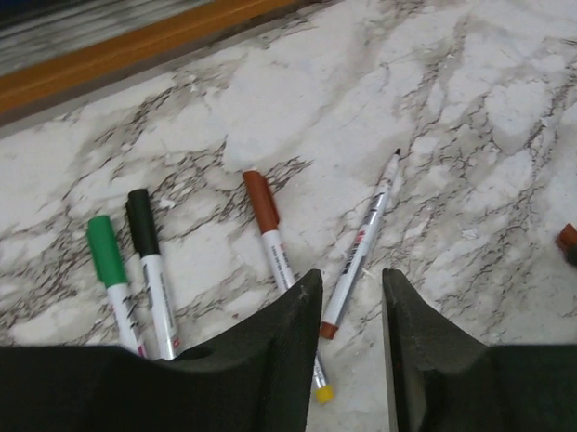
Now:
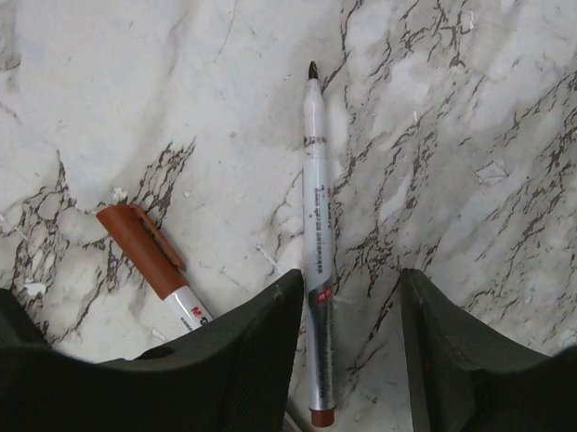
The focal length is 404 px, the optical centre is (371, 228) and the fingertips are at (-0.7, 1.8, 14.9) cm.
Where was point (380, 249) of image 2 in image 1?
[400, 253]
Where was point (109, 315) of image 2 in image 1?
[211, 235]
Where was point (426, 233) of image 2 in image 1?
[428, 252]
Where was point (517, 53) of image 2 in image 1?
[492, 184]
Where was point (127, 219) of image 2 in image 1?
[261, 182]
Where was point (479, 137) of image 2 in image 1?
[466, 214]
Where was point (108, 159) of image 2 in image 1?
[256, 150]
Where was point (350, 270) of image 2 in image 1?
[380, 259]
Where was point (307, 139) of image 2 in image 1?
[378, 183]
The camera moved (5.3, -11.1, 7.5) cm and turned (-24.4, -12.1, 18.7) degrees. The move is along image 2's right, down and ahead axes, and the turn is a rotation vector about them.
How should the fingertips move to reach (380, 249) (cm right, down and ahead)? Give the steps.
Same point in image 1: (400, 253)
Lens distortion: small
Without the rotation = (400, 253) rotated by (24.4, 12.1, -18.7) degrees = (471, 46)
Shift in y = 46 - 249 = -203 px
Pixels from centre = 46 - 228 = -182 px
Depth = (focal length * move down - pixels from centre * move ahead) / shift = (404 * (-11.1) - (-182) * 7.5) / (-203) = (-4484.4 - (-1365)) / (-203) = -3119.4 / (-203) = 15.4 cm
Right of the camera = (x - centre x) * depth / focal length = (380 - 371) * 15.4 / 404 = 0.3 cm
Down from the camera = (y - centre y) * depth / focal length = (249 - 228) * 15.4 / 404 = 0.8 cm
Offset = (right, down, depth) - fingertips = (0.3, 0.8, 15.4) - (-0.7, 1.8, 14.9) = (1.0, -1.0, 0.5) cm
Between the fingers? maybe
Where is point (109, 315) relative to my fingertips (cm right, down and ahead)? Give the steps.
Same point in image 1: (211, 235)
Lens distortion: small
Without the rotation = (211, 235) rotated by (24.4, 12.1, -18.7) degrees = (279, 100)
Shift in y = 100 - 315 = -215 px
Pixels from centre = 100 - 228 = -128 px
Depth = (focal length * move down - pixels from centre * move ahead) / shift = (404 * (-11.1) - (-128) * 7.5) / (-215) = (-4484.4 - (-960)) / (-215) = -3524.4 / (-215) = 16.4 cm
Right of the camera ≈ -10.8 cm
Down from the camera ≈ 3.6 cm
Offset = (right, down, depth) - fingertips = (-10.8, 3.6, 16.4) - (-0.7, 1.8, 14.9) = (-10.1, 1.8, 1.5) cm
Between the fingers? no
